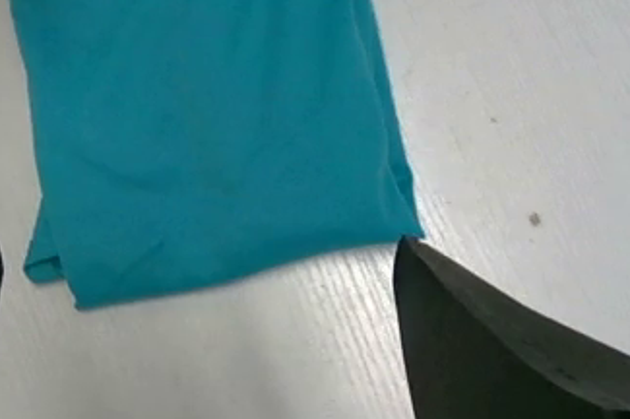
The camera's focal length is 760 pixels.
How far are you from the plain teal cloth t-shirt located at (216, 128)? Measure from the fingertips. (Unit: millimetres)

238 mm.

